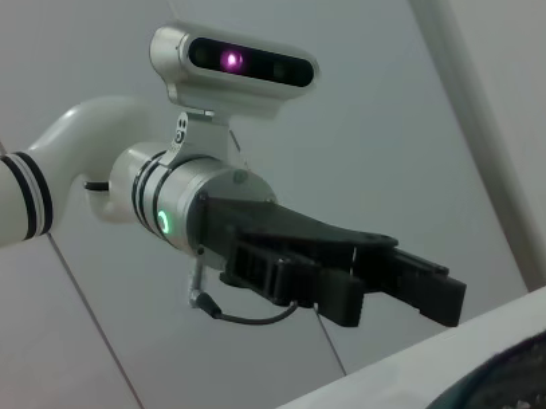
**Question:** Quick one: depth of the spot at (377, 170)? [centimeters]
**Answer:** It's about 151.6 centimeters away.

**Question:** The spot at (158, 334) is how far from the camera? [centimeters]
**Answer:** 159.8 centimeters, roughly.

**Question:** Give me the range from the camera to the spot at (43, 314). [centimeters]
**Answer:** Close to 157.3 centimeters.

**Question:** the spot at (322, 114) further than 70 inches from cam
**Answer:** No.

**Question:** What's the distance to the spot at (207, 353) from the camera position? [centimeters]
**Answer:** 161.4 centimeters from the camera.

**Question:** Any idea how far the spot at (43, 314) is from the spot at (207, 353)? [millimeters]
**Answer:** Close to 325 millimeters.

